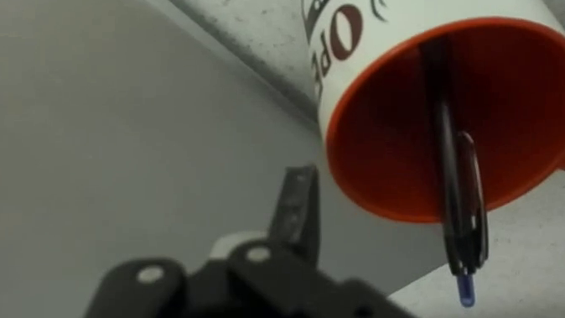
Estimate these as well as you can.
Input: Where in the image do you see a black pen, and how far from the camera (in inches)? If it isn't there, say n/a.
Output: 462,205, 7.7 inches
